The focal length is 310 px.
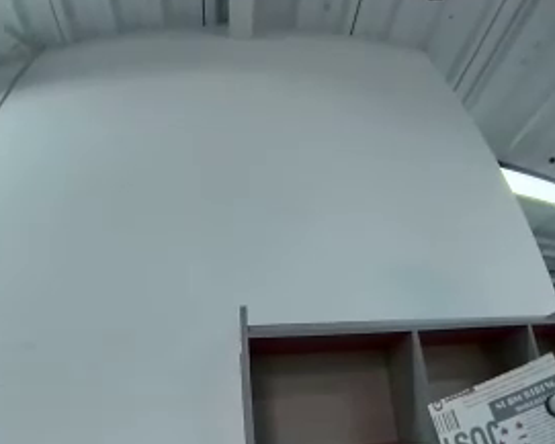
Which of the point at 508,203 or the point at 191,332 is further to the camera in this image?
the point at 508,203

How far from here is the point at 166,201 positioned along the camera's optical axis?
0.867 metres

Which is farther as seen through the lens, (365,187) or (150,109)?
(150,109)

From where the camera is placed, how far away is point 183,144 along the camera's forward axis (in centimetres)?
101.9

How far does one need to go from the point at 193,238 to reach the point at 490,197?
0.997m

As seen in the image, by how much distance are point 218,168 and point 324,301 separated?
0.513 meters

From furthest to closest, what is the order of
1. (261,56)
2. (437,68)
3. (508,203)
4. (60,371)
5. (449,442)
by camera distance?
(437,68) → (261,56) → (508,203) → (60,371) → (449,442)

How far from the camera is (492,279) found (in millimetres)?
782

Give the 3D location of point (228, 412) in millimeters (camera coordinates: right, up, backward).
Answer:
(-107, -373, -533)

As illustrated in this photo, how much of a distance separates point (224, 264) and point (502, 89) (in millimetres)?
2359

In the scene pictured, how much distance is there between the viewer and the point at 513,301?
2.431ft

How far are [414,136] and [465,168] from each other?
0.739 ft

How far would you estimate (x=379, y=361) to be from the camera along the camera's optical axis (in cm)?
60.1

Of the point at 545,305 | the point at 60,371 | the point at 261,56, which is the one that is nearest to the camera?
the point at 60,371

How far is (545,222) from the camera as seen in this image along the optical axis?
111.08 inches

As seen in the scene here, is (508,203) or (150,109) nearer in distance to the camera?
(508,203)

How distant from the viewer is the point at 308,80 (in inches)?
52.00

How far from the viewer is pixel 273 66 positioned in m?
1.381

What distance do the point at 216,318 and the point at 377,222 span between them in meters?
0.515

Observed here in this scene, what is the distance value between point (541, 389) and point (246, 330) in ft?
1.451

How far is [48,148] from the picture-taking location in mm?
1027

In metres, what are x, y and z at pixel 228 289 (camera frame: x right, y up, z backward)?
(-0.116, -0.153, -0.707)

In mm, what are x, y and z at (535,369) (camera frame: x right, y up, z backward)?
(308, -151, -265)
